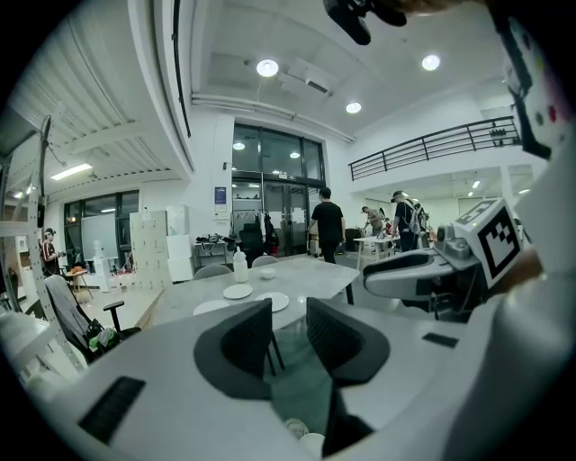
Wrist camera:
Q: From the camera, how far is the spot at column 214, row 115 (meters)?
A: 2.99
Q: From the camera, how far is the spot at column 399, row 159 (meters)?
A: 3.51
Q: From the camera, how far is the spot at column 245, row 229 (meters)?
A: 2.73
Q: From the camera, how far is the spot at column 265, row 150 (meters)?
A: 4.09
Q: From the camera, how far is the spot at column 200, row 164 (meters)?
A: 2.94
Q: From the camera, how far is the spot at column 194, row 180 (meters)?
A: 2.90
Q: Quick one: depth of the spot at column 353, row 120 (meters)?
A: 4.04
